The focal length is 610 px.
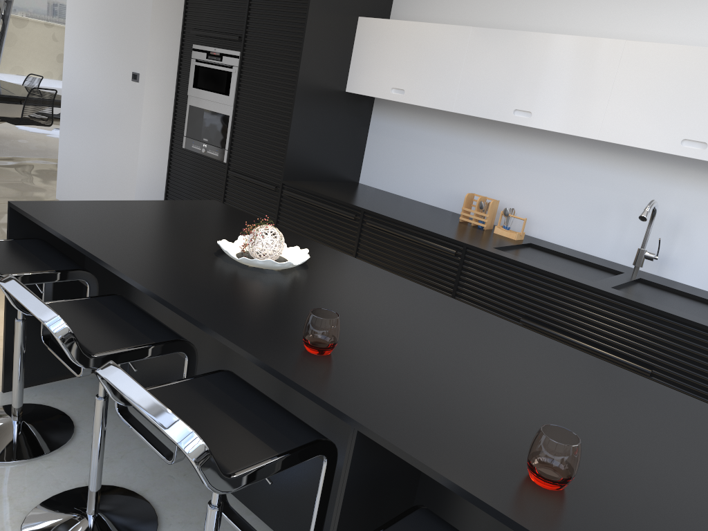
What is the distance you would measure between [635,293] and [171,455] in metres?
2.28

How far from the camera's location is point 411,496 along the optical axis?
1.61 meters

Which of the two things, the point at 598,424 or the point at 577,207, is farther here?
the point at 577,207

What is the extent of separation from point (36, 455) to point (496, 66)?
3.09 m

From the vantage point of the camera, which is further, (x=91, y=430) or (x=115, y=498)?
(x=91, y=430)

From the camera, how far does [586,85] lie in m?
3.31

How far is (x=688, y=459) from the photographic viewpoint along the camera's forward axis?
1420 millimetres

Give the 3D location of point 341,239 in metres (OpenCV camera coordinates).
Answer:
(-0.08, -0.17, 3.95)

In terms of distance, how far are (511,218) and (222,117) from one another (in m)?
2.28

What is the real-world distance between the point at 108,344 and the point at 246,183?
9.73 ft

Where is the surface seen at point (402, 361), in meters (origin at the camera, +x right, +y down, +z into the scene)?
(0.13, 0.26, 1.65)

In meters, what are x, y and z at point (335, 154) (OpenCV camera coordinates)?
(-0.14, -0.83, 4.56)

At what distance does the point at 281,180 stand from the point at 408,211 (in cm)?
93

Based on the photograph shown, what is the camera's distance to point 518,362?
1.80 m

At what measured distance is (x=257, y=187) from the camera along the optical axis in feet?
14.6

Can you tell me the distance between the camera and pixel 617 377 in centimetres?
183

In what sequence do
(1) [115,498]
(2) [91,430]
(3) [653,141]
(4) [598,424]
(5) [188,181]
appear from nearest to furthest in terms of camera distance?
(4) [598,424] → (1) [115,498] → (2) [91,430] → (3) [653,141] → (5) [188,181]

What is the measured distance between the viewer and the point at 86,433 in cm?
251

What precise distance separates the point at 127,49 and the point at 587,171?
364 centimetres

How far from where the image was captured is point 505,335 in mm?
2009

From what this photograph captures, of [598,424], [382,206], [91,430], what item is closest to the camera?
[598,424]

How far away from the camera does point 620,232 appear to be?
359cm

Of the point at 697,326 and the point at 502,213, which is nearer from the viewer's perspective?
the point at 697,326
